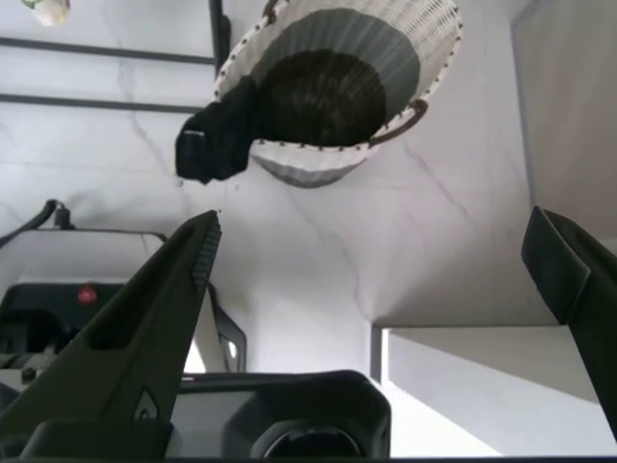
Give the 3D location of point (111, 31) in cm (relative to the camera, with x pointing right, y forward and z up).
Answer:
(-50.7, 111.7, 51.6)

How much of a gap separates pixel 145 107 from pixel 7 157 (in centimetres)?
33.8

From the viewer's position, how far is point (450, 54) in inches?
31.36

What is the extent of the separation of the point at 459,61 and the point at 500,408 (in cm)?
108.0

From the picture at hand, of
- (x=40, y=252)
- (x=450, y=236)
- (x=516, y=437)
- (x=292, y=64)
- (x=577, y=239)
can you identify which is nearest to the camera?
(x=577, y=239)

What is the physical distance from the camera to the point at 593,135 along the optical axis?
1.08m

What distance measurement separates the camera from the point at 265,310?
1123mm

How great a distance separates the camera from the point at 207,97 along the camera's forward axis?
3.736 ft

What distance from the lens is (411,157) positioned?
123.1 cm

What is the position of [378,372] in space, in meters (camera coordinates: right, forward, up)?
(0.190, 1.117, -0.381)

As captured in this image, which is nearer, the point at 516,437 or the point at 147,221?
the point at 516,437

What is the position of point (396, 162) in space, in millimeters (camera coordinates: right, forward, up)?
(261, 1221, 202)

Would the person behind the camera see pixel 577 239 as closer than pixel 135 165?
Yes

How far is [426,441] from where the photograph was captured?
109.4 cm

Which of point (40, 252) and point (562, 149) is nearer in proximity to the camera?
point (40, 252)

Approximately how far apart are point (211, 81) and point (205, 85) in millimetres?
20

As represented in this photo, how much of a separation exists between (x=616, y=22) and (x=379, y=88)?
63.7 cm

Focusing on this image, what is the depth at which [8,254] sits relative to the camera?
808 mm

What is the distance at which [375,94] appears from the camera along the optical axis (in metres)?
1.10

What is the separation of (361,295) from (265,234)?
0.32m

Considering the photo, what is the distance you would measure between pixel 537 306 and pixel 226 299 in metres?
0.94

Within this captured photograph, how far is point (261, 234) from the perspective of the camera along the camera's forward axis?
1.14 m

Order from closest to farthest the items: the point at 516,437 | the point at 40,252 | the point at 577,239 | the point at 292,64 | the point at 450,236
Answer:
the point at 577,239
the point at 516,437
the point at 40,252
the point at 292,64
the point at 450,236
